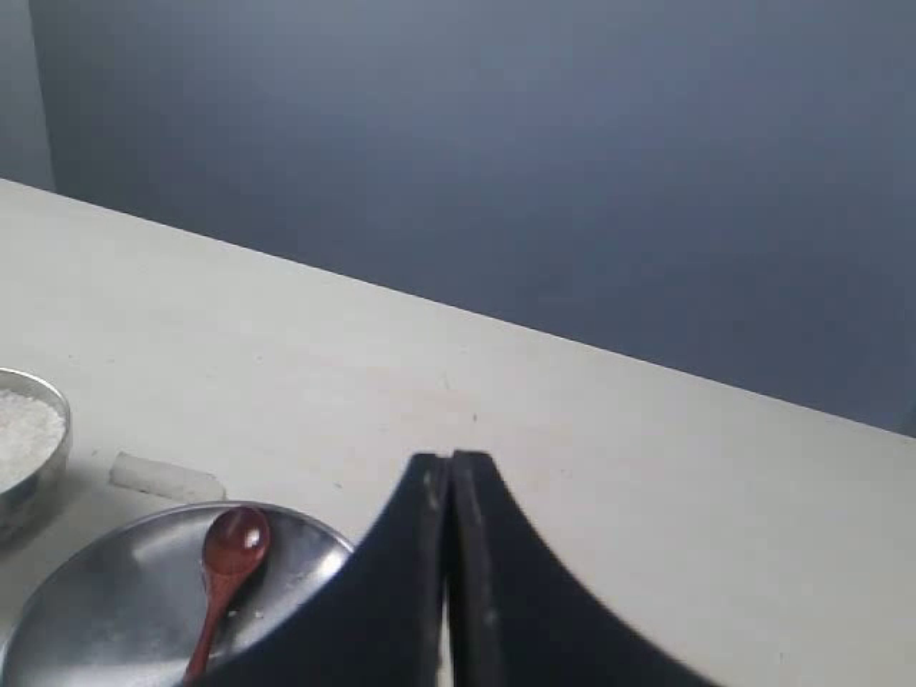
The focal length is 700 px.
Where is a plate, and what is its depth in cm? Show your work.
Position in the image: (116, 619)
Edges: (130, 524), (192, 649)
Apparent size = √((192 - 130)² + (649 - 524)²) = 140 px
Actual size ≈ 8.7 cm
Distance from the camera = focal length · actual size / apparent size = 700 · 8.7 / 140 = 43.5 cm
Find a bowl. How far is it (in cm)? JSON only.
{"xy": [30, 497], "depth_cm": 41.8}
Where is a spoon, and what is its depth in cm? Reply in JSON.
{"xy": [236, 543], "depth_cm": 44.6}
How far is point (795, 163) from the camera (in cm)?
86.3
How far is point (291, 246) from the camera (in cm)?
107.8
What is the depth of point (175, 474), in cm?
50.3
